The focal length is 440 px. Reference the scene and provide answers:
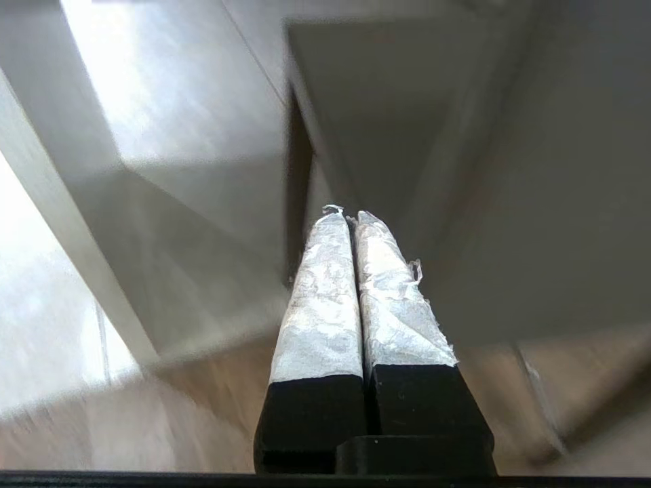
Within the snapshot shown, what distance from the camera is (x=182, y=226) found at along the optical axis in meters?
1.070

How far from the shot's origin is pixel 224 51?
1.601 metres

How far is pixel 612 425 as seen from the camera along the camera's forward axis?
60.4 centimetres

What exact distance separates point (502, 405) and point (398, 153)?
0.658 m

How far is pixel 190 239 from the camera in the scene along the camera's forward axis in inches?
41.12

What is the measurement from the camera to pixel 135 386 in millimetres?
802

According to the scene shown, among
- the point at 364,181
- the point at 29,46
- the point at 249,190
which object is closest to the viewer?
the point at 364,181

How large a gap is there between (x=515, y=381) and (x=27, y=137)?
0.898 m

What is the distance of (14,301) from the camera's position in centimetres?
89.4

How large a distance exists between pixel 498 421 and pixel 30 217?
1.138 m

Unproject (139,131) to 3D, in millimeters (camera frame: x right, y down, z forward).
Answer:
(-553, -333, 1286)

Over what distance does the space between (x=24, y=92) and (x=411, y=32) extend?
1.343 ft

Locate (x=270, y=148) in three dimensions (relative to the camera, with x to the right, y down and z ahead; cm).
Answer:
(-16.3, -27.8, 128.4)

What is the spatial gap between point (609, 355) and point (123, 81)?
1.567 m

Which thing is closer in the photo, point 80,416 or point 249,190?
point 80,416

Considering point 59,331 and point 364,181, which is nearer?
point 364,181

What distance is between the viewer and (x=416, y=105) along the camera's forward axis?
436 mm

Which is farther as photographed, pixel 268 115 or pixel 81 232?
pixel 268 115

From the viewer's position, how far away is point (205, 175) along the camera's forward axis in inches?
46.94

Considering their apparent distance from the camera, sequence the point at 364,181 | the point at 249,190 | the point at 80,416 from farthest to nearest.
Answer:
the point at 249,190 → the point at 80,416 → the point at 364,181

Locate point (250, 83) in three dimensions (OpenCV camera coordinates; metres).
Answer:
(-0.256, -0.546, 1.489)

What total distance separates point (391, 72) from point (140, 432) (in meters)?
0.704

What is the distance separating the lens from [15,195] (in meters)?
1.087
